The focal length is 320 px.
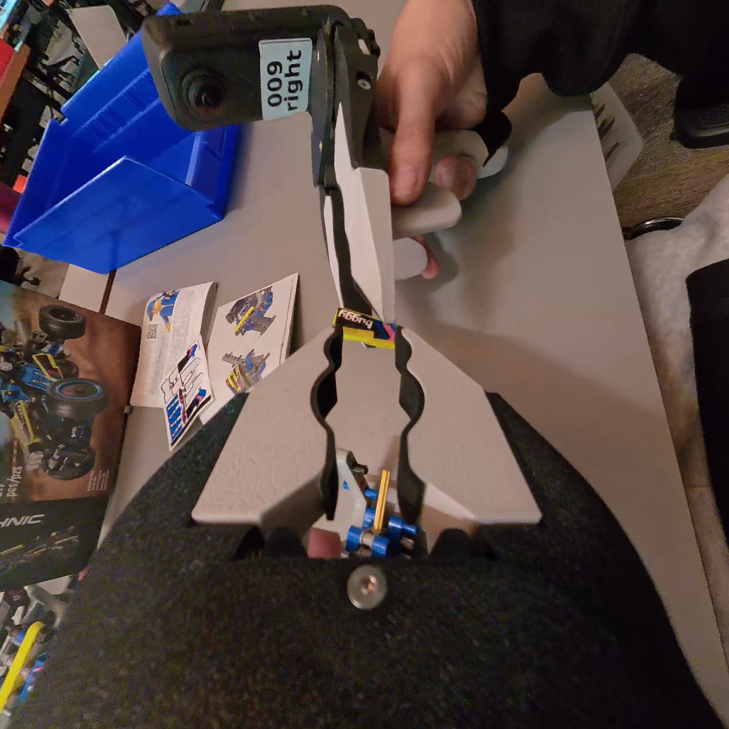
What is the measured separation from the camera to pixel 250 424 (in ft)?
0.280

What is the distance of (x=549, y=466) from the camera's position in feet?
0.241

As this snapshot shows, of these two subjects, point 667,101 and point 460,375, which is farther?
point 667,101

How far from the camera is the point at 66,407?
318 millimetres

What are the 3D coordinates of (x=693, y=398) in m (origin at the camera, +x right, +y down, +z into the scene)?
(0.185, 0.019, 0.179)

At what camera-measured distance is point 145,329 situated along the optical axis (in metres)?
0.379

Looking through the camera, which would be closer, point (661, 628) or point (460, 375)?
point (661, 628)

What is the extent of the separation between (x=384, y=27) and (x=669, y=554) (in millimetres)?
480

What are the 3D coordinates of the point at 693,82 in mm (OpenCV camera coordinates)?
(217, -185, 210)

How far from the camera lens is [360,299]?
0.567 ft

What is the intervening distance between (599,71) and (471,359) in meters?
0.174

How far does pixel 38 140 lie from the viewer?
5.356 feet

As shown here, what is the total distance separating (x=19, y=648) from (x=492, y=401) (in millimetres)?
391

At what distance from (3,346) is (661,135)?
139.1cm

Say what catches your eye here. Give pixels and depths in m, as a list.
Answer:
- kit box (46,396): 0.308 m
- sticker sheet (184,396): 0.313 m
- grey table (506,353): 0.193 m

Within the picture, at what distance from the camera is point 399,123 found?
0.154 metres

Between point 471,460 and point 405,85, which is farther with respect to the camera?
point 405,85

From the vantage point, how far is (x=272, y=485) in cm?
7.0
